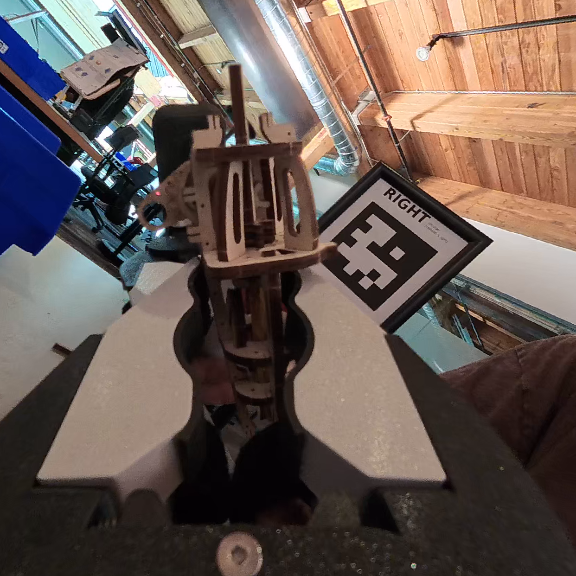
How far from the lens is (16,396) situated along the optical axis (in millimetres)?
187

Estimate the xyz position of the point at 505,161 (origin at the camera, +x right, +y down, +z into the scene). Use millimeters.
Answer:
(2114, -1243, 4063)

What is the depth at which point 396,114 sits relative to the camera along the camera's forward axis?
4.109 meters

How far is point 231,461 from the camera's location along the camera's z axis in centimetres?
27.1

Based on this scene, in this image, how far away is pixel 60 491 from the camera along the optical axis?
5.6 cm

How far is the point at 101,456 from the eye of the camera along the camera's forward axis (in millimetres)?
62

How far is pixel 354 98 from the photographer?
4611 mm

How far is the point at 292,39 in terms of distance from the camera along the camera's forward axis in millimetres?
3543

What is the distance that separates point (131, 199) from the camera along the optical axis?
4149 millimetres

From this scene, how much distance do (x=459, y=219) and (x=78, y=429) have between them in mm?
721

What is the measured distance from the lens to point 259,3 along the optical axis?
11.002 ft

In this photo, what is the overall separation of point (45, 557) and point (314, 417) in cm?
4.8

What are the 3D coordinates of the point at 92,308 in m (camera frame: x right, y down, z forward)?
(-0.212, 0.024, 0.376)

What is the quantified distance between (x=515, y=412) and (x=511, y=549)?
399mm

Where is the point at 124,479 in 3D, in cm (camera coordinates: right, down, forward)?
(-2.8, 3.3, 5.9)
